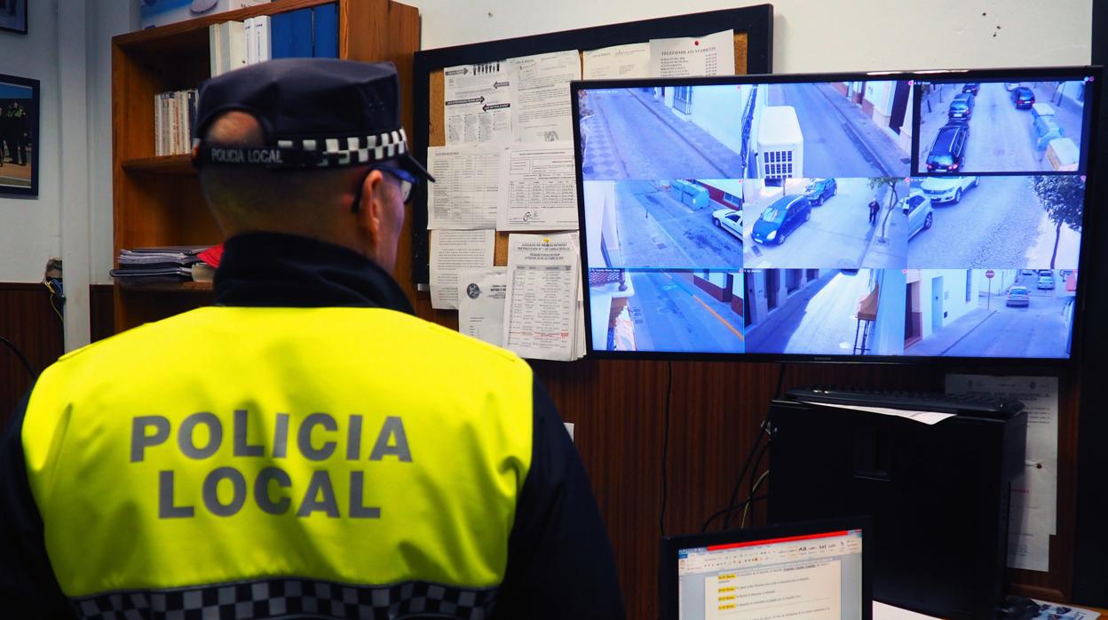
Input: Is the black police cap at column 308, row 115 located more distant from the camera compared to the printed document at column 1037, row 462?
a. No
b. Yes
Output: a
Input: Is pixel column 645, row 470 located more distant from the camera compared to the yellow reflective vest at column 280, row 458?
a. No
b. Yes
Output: b
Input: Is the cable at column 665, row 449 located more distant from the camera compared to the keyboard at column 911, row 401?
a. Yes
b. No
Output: a
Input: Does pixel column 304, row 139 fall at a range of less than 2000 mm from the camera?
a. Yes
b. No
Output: a
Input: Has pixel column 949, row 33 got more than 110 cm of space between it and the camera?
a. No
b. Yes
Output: b
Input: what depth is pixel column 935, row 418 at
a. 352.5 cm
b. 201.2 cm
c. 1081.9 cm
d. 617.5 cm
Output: b
